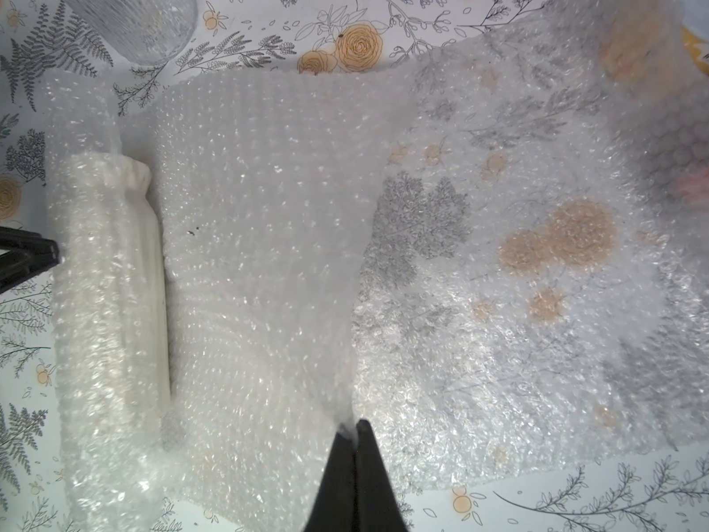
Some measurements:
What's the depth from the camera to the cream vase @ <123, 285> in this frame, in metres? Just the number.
0.204
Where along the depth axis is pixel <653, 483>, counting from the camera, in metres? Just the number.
0.207
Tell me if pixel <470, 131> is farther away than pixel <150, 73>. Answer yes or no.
no
